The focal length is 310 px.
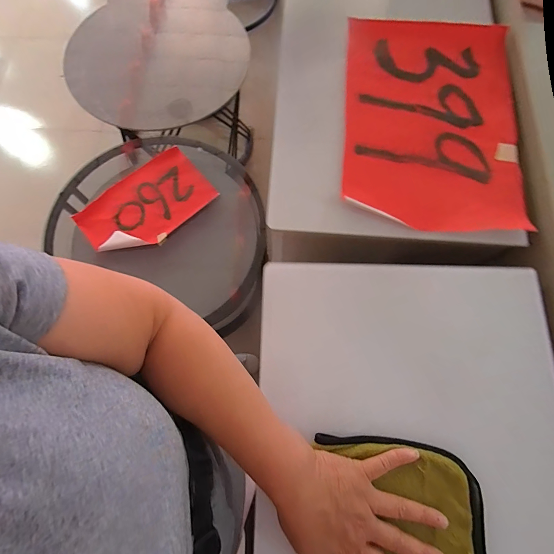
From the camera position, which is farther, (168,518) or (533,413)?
(533,413)

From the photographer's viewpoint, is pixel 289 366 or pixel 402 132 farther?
pixel 402 132

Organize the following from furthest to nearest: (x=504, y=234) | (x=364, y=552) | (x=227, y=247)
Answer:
(x=227, y=247) → (x=504, y=234) → (x=364, y=552)

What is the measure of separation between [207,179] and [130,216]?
27.0 centimetres

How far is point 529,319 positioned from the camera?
368 mm

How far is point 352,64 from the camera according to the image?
48.2 centimetres

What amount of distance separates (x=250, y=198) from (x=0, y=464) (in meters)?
0.917

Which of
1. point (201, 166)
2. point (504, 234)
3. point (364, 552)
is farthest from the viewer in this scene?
point (201, 166)

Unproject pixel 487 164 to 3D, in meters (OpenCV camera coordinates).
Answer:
(0.302, -0.161, 0.444)

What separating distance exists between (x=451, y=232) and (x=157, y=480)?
1.383ft

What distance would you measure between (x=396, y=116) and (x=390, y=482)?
48.3 cm

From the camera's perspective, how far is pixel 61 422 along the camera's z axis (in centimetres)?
16.6

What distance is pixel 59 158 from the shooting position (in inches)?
66.24

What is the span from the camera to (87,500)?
0.506ft

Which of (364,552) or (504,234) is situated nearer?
(364,552)

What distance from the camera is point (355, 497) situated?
0.982 ft

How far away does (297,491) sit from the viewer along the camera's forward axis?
10.93 inches

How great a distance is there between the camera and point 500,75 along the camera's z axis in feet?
1.613

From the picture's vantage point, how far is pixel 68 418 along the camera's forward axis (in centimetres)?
17.1

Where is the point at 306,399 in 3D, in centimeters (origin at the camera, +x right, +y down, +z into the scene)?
(3.4, 14.0, 35.5)

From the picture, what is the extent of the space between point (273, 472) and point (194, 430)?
0.096 meters

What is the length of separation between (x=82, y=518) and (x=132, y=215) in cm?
92.6

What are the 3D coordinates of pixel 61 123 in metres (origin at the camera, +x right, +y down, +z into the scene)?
(-1.098, -0.783, 1.579)
